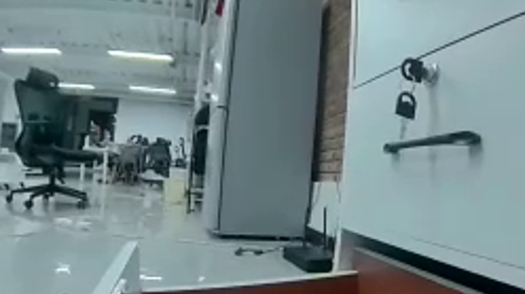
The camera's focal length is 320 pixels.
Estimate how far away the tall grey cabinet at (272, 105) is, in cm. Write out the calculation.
Real span: about 58.3 cm
Opposite edges: (211, 101), (316, 109)
Apparent span = sqrt((316 - 211)^2 + (109 - 101)^2) = 105 px
Distance = focal length * real span / apparent span = 320 * 58.3 / 105 = 177.7 cm
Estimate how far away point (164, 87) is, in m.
4.710
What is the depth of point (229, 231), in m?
1.674
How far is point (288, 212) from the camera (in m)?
1.753
